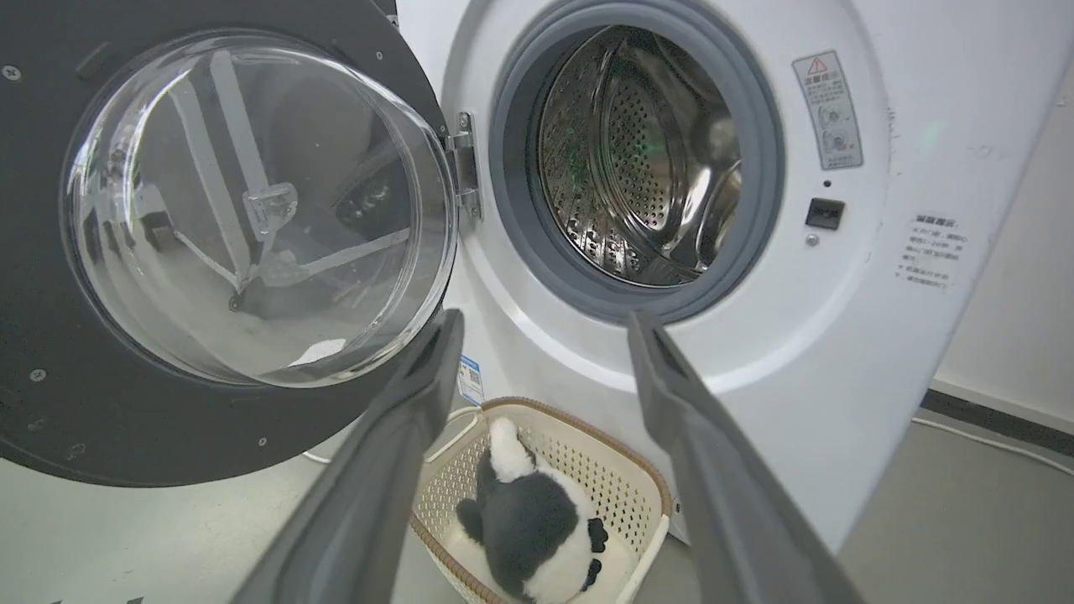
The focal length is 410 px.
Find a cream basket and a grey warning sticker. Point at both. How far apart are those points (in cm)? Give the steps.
Cream basket: pixel (624, 485), depth ≈ 53.4 cm
Grey warning sticker: pixel (818, 70), depth ≈ 27.5 cm
Offset in the image plane ≈ 40.7 cm
Depth offset = 53.4 − 27.5 = 25.9 cm
Straight-line distance = √(offset in the image plane² + depth offset²) = √(40.7² + 25.9²) = 48.2 cm
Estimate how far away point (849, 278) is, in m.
0.304
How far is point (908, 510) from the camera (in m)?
0.576
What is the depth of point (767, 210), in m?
0.331
